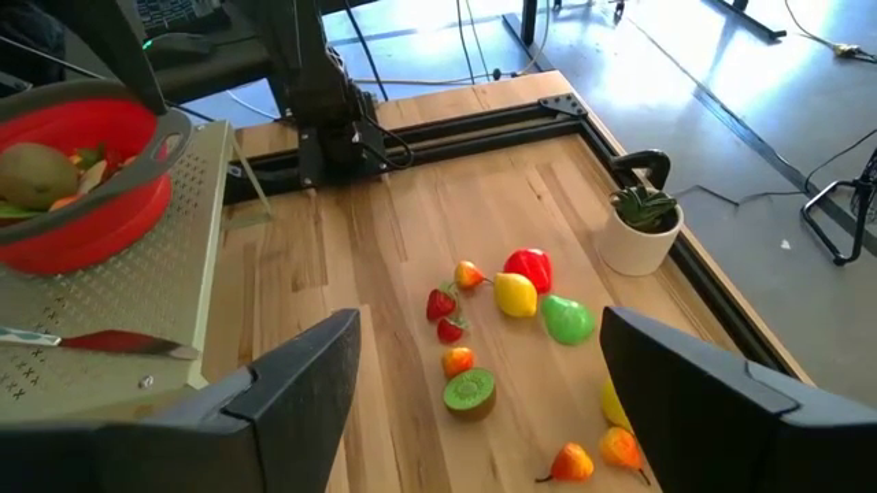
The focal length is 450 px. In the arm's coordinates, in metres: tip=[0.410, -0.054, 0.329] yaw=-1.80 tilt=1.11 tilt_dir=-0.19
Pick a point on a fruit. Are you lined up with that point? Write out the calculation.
Fruit: pixel (515, 293)
Going straight down, the gripper lands: below the image
Gap right in the image ≈ 0.036 m
Gap up in the image ≈ 0.225 m
Image right, in the arm's axes = (cos(yaw), sin(yaw)) = (cos(-1.80), sin(-1.80)) = (-0.227, -0.974)
Image up, in the arm's axes = (-sin(yaw), cos(yaw)) = (0.974, -0.227)
Move = gap right × image right + gap up × image up = 0.036 × (-0.227, -0.974) + 0.225 × (0.974, -0.227) = (0.211, -0.086) m
Goal = tip + move = (0.410, -0.054) + (0.211, -0.086) = (0.621, -0.140) m
Length of the move = √(0.211² + (-0.086)²) = 0.228 m
Lined up (within 0.02 m)? 0.228 ≥ 0.02, so no
